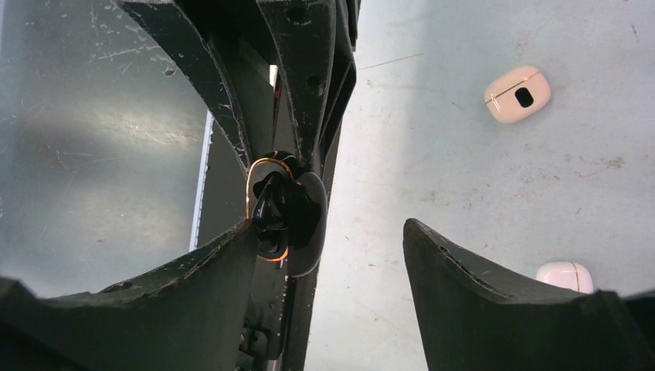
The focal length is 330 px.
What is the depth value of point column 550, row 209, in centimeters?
32.1 cm
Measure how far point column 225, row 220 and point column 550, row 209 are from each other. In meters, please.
0.345 m
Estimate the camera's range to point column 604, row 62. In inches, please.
12.2 in
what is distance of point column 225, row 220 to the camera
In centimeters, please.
39.1 cm
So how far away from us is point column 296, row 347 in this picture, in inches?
15.2 in
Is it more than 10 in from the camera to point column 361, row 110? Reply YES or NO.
YES
